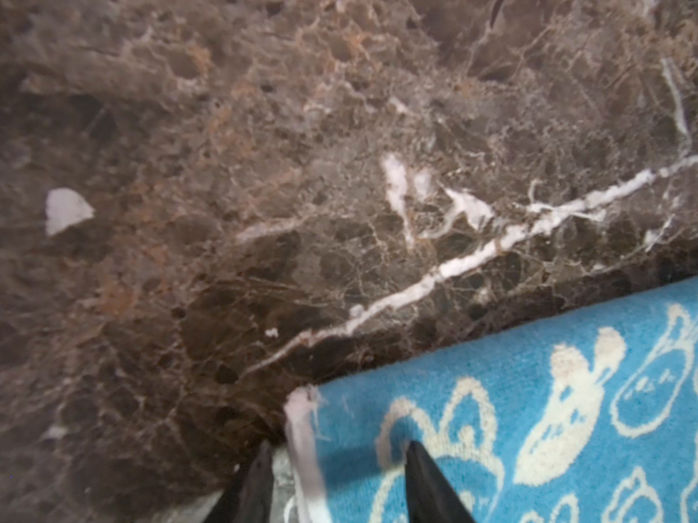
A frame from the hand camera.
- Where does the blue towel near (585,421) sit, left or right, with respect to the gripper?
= right
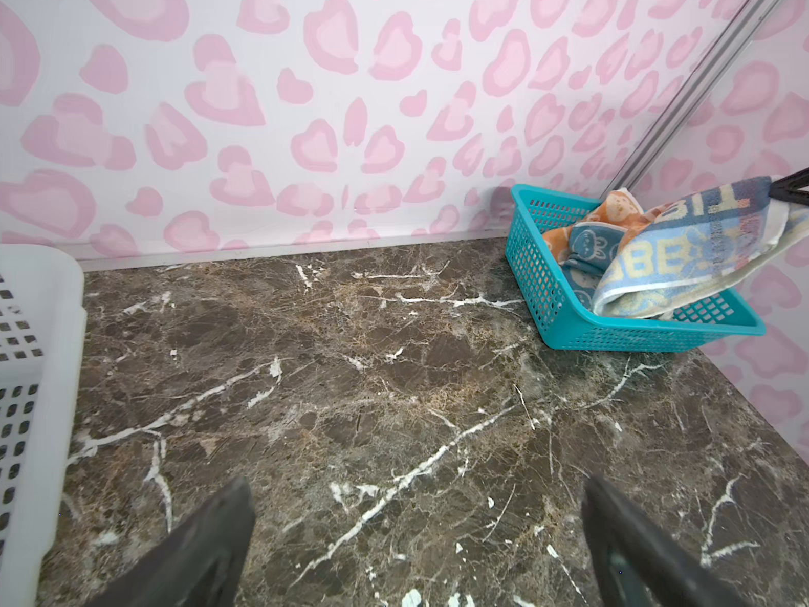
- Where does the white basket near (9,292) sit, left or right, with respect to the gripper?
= left
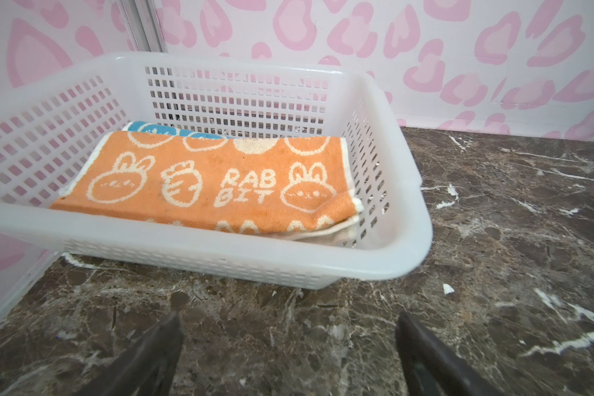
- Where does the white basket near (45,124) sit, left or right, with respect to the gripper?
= left
